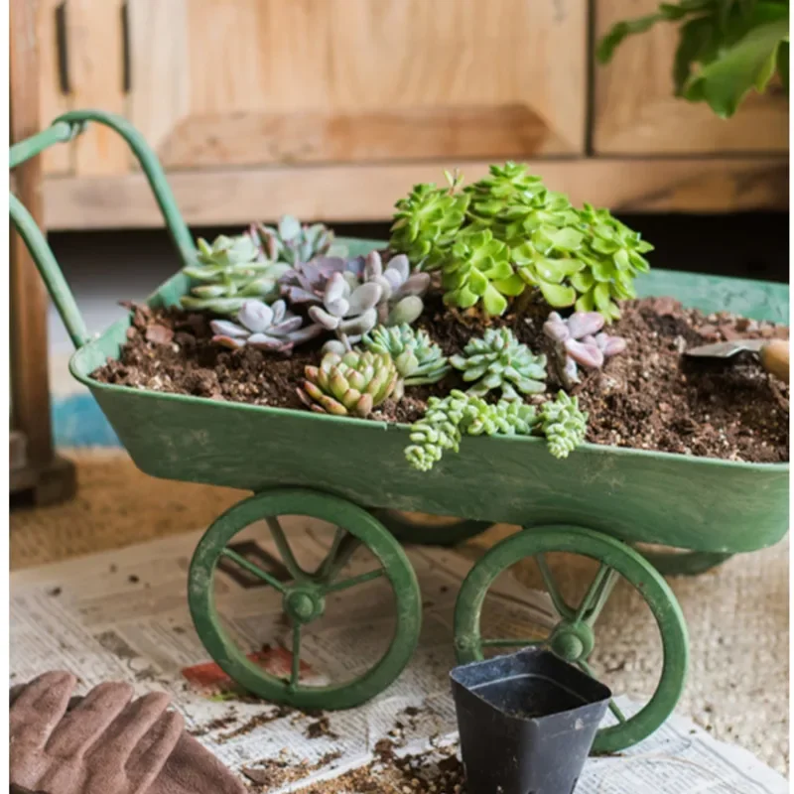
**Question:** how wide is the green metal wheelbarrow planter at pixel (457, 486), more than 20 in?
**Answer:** No.

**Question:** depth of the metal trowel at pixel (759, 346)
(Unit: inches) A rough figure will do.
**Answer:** Relative to the camera, the metal trowel at pixel (759, 346) sits at a depth of 41 in.

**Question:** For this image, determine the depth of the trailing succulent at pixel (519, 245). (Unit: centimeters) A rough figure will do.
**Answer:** From where the picture was taken, the trailing succulent at pixel (519, 245) is about 103 cm away.

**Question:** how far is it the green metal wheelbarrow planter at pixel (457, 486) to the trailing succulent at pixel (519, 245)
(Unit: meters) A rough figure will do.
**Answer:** Between the green metal wheelbarrow planter at pixel (457, 486) and the trailing succulent at pixel (519, 245), the distance is 0.15 m.

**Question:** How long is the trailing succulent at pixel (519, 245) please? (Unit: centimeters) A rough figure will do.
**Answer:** Along its longest axis, the trailing succulent at pixel (519, 245) measures 15 cm.

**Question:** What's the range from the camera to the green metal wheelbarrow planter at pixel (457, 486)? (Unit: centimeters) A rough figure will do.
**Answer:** The green metal wheelbarrow planter at pixel (457, 486) has a depth from the camera of 99 cm.

